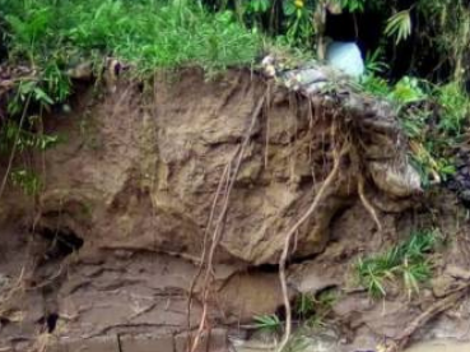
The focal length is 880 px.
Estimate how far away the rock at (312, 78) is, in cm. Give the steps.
Edge pixels: (292, 79), (327, 72)
Actual size: about 23.3 cm
Size in pixels = sqrt((327 - 292)^2 + (79 - 72)^2) = 36 px
Depth = focal length * actual size / size in pixels = 880 * 23.3 / 36 = 569.6 cm
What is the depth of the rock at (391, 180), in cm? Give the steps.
Edge pixels: (371, 177), (421, 177)
Actual size: about 34.5 cm
Size in pixels = 421 - 371 = 50 px
Depth = focal length * actual size / size in pixels = 880 * 34.5 / 50 = 607.2 cm
